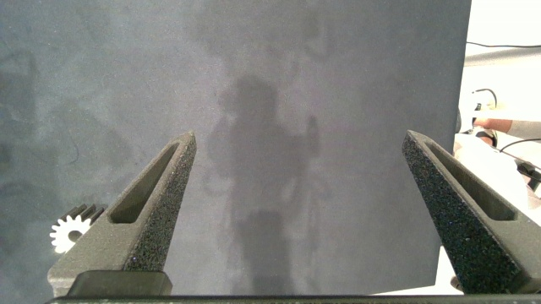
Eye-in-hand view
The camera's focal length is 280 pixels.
(1) I need to know: is the surface at <292, 186> nearer the camera than the surface at <204, 62> is?
1) Yes
2) No
Solution: 2
(2) I need to know: is the surface at <385, 252> nearer the camera than the surface at <235, 35> is?
1) Yes
2) No
Solution: 2
(3) Does the surface at <64, 204> fall at a range of less than 600 mm from the camera?
1) Yes
2) No
Solution: 1
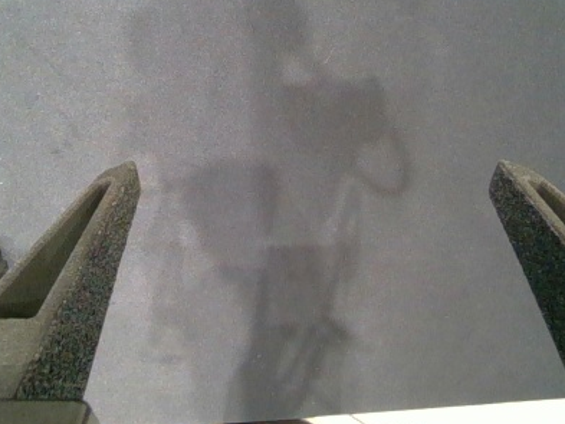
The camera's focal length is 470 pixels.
(4) I need to know: is the surface at <112, 65> nearer the camera than the surface at <282, 236> is?
1) No
2) Yes
Solution: 2
(5) Does the surface at <289, 194> fall at a range of less than 120 mm from the camera?
1) Yes
2) No
Solution: 2
